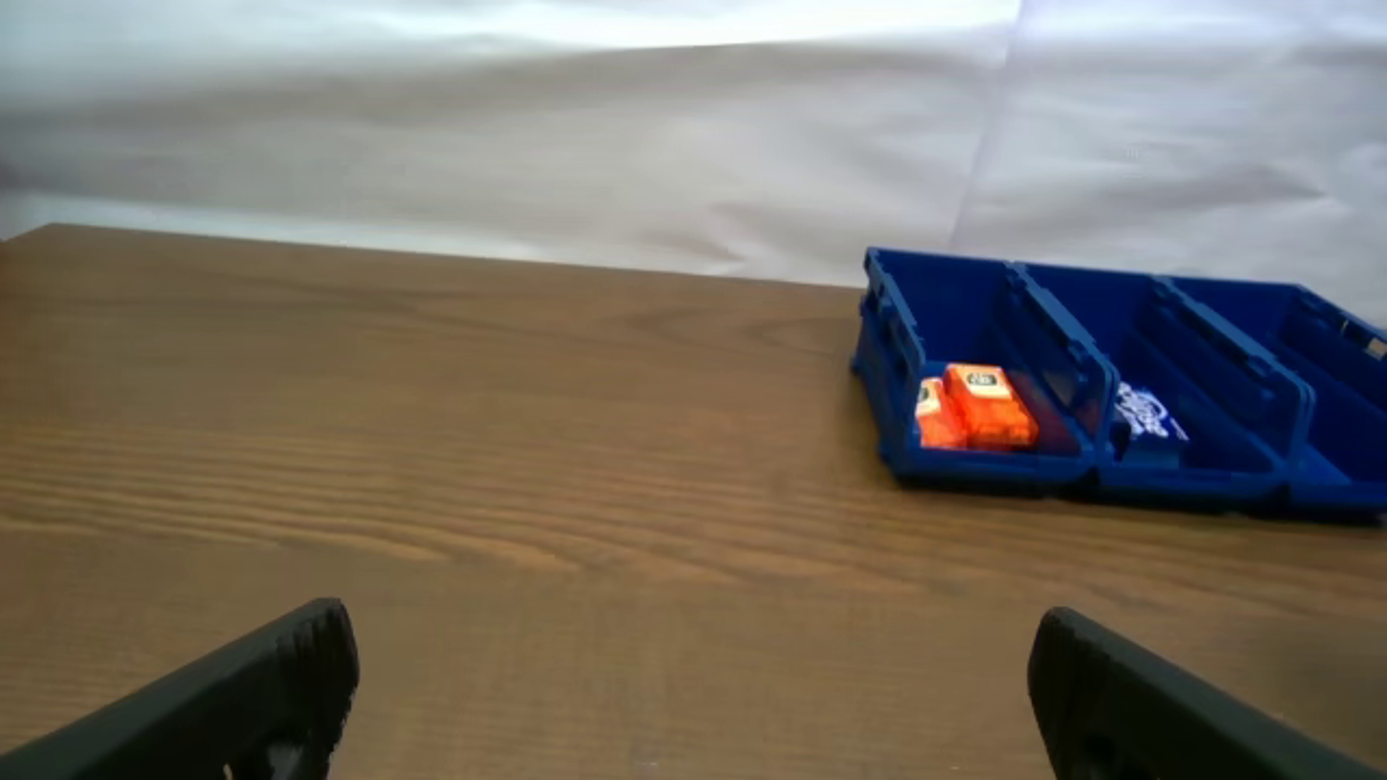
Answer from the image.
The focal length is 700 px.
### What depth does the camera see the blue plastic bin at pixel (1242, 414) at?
About 15 in.

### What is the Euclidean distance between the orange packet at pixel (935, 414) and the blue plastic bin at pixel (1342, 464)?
Approximately 10 in.

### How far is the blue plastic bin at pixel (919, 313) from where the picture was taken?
That's 19 in.

